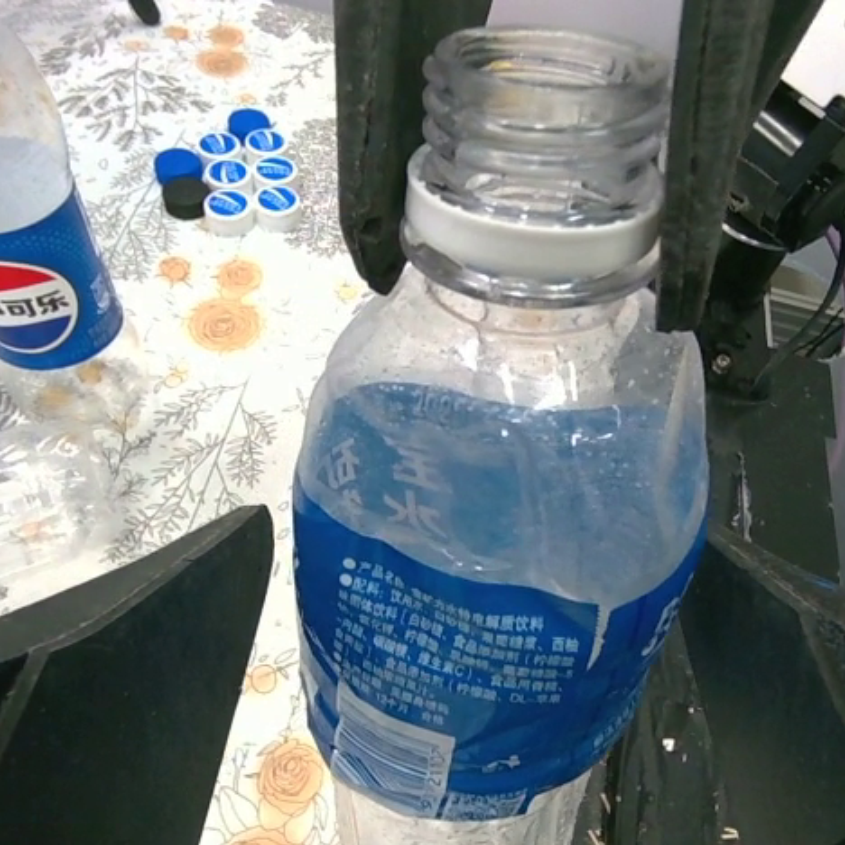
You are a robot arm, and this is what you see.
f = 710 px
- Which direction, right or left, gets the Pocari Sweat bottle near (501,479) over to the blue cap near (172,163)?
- Left
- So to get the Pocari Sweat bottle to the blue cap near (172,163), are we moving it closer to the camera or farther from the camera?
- Farther
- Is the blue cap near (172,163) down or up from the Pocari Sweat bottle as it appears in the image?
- Up
